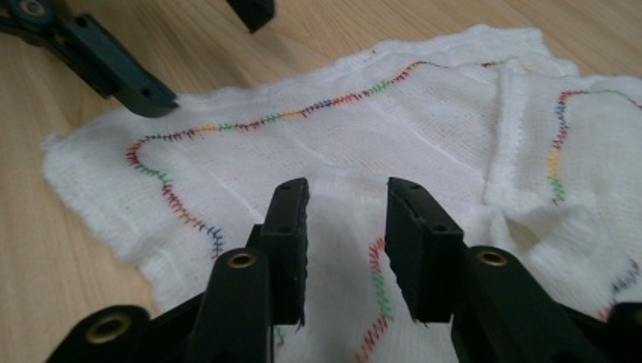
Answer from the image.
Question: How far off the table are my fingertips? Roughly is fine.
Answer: 0.03 meters

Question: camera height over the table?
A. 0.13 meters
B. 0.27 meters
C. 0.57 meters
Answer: A. 0.13 meters

